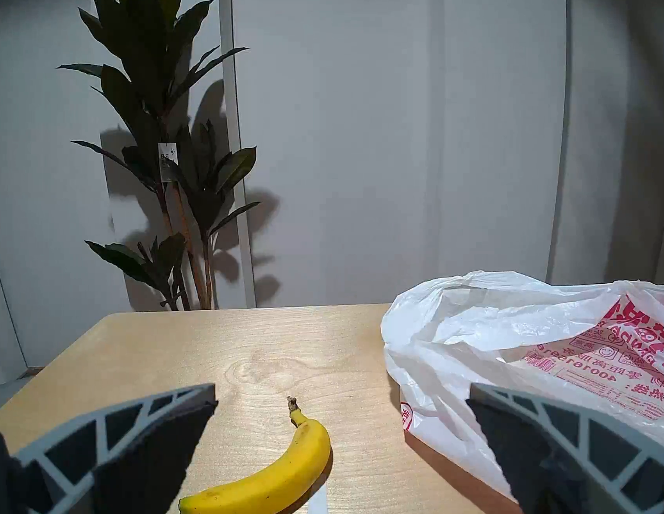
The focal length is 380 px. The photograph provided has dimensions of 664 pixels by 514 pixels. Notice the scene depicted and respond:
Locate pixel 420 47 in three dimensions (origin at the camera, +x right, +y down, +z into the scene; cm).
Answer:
(35.8, -86.5, 152.3)

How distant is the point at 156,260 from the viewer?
4.015ft

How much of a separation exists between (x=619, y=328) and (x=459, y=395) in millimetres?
287

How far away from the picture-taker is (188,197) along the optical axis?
4.377ft

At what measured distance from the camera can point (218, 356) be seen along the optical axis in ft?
1.529

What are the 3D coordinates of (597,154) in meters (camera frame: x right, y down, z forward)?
(1.251, -0.499, 1.658)

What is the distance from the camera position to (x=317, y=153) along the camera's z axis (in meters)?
1.626

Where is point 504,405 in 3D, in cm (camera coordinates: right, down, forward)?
(4.3, 3.6, 8.8)

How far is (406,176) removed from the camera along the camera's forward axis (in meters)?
1.651

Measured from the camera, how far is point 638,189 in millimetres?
1702

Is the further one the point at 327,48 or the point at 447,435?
the point at 327,48

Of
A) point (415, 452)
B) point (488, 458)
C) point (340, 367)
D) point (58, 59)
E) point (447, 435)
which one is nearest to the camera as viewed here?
point (488, 458)

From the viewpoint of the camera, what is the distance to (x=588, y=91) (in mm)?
1587

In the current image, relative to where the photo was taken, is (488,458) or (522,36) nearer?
(488,458)

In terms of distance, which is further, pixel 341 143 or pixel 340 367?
pixel 341 143

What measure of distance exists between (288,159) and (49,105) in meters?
1.087

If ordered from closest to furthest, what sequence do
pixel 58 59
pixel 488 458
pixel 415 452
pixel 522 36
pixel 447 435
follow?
pixel 488 458
pixel 447 435
pixel 415 452
pixel 522 36
pixel 58 59

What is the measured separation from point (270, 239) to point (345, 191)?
0.398 metres

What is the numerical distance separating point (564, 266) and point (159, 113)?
1883 mm

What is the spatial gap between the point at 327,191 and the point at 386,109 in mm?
421

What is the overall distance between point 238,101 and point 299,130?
0.905 ft

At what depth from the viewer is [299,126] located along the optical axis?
1598 millimetres

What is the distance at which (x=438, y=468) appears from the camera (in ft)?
0.916
